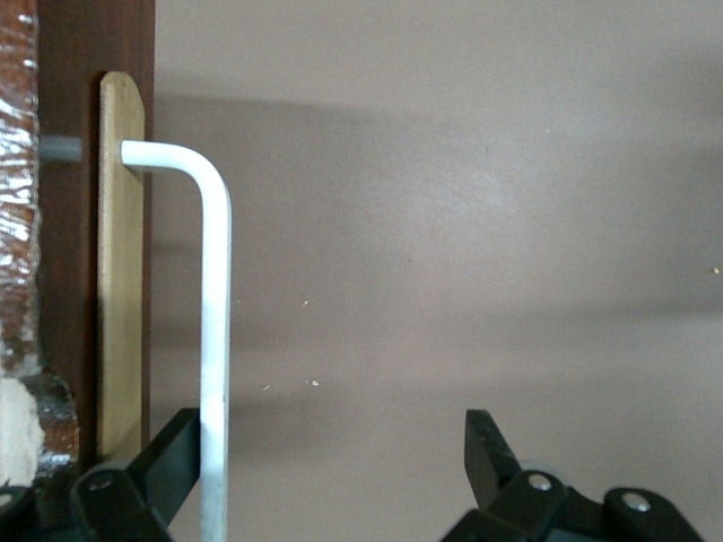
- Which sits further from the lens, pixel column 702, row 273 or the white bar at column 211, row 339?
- Pixel column 702, row 273 is further.
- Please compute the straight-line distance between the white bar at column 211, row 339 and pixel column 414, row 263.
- That's roughly 19.3 cm.
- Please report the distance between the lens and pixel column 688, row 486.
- The depth is 33.8 cm.
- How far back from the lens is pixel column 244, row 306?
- About 29.0 cm.
